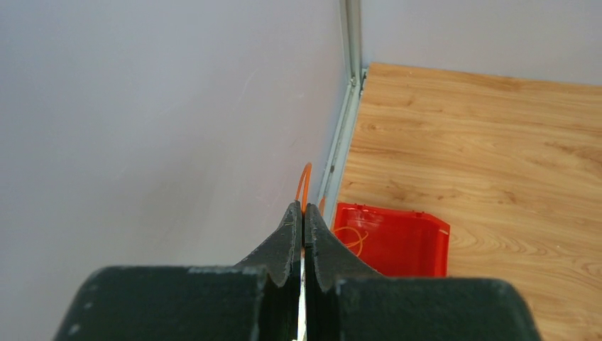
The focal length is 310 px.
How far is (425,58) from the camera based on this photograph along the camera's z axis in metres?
0.60

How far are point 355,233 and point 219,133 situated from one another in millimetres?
340

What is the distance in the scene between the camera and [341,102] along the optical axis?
0.65 metres

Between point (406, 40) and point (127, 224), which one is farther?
point (406, 40)

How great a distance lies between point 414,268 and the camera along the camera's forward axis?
1.610 ft

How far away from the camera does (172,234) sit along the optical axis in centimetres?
21.8

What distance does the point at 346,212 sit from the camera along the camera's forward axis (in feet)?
1.63

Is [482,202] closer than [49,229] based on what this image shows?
No

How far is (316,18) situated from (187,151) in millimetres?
286

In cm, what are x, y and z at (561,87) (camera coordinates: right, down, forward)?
(47.2, -16.0, 56.3)

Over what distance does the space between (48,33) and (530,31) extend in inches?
24.16

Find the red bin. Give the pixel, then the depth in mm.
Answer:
(397, 241), 513 mm

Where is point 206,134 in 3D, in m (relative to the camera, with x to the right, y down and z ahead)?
(-0.076, -0.029, 0.232)

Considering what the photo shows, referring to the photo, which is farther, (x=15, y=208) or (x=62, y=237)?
(x=62, y=237)

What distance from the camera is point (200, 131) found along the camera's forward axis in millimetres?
225

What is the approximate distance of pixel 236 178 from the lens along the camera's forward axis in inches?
11.49

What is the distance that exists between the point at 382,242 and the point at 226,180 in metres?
0.33

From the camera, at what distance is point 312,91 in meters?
0.45

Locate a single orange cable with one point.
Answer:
(304, 182)
